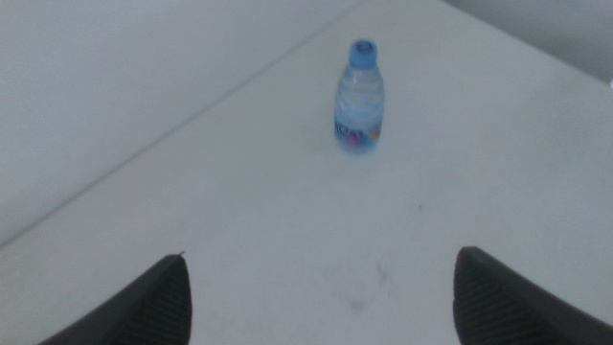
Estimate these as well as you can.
Camera view: the bottle @ x=360, y=92 left or right of the gripper?
I'm going with right.

